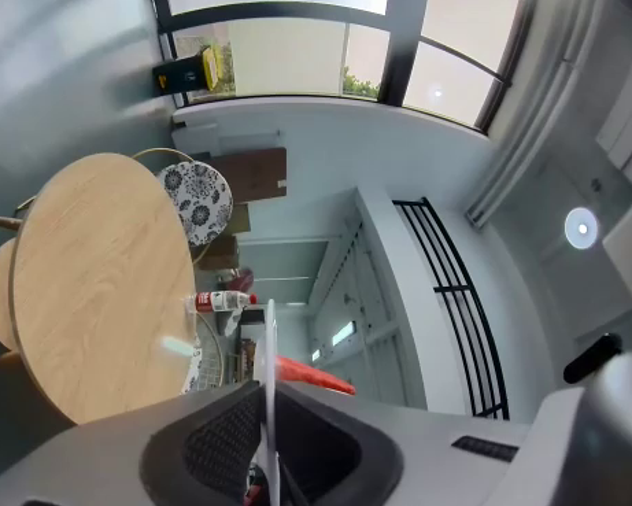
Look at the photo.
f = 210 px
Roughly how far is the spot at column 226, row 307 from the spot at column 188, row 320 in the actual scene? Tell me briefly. Just about 13.3 cm.
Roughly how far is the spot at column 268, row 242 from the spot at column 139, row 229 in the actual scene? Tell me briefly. Just about 326.5 cm.
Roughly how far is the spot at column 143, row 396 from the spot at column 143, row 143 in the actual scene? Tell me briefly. Just about 191.9 cm.
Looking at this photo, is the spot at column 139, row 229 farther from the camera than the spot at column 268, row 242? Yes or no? no
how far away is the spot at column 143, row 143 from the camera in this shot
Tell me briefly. It's about 125.7 cm away.
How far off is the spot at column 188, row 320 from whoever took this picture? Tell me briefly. 52.0 cm or so.
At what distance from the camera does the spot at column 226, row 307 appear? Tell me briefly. 54.3 cm from the camera.
